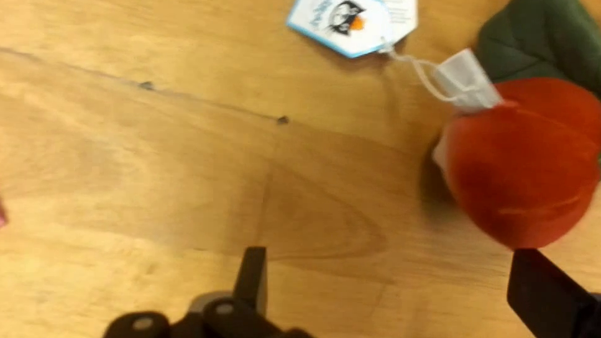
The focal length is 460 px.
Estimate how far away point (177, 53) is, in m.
0.224
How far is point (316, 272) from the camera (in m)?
0.249
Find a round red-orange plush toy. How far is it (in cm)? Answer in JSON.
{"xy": [526, 159], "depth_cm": 17.1}
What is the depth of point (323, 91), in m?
0.239
